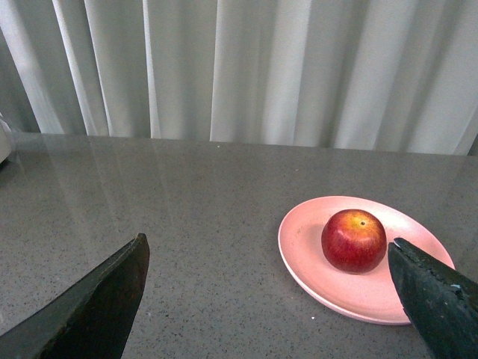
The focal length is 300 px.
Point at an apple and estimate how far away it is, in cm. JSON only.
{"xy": [354, 238], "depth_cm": 35.7}
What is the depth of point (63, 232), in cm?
46.0
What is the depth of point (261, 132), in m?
0.747
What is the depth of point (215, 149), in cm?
72.8
